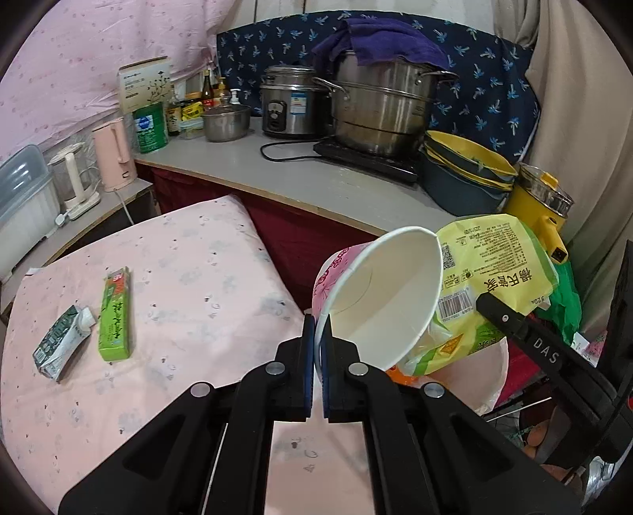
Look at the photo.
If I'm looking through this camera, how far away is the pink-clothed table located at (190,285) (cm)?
31.8 cm

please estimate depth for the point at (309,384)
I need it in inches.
3.0 in

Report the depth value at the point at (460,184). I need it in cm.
40.3 cm

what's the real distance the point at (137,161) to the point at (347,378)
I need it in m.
0.971 m

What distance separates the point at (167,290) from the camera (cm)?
30.6 cm

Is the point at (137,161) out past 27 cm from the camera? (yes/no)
yes

